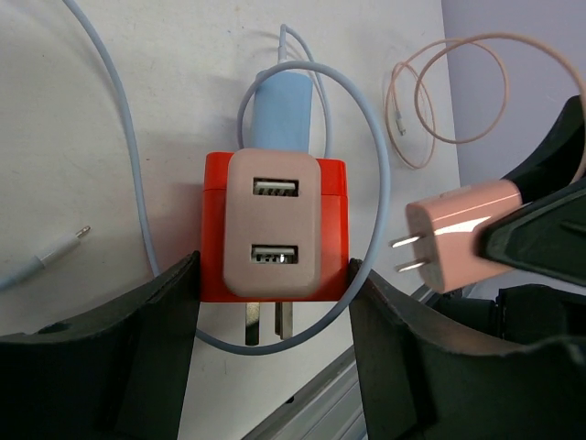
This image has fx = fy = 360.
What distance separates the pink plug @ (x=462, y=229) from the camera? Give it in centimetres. ~15 centimeters
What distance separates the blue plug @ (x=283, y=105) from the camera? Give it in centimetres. ~16 centimeters
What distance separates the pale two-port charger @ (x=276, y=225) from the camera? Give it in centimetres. ~12 centimeters
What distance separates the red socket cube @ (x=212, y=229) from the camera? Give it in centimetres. ~14 centimeters
